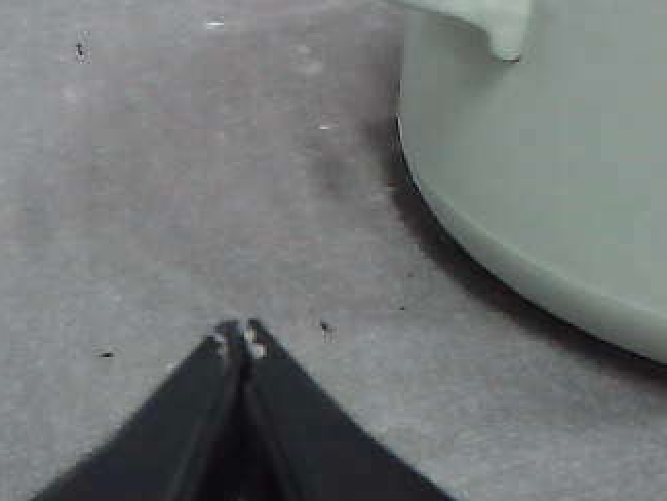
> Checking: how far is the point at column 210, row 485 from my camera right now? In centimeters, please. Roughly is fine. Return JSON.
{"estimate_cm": 10}
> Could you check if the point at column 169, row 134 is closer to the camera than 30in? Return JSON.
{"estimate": true}
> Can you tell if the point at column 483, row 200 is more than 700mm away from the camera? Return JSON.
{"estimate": false}
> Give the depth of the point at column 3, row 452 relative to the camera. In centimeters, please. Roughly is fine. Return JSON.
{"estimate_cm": 27}
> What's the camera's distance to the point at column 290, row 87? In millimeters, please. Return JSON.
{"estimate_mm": 458}
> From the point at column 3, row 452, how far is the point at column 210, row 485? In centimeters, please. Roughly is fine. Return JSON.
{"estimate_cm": 19}
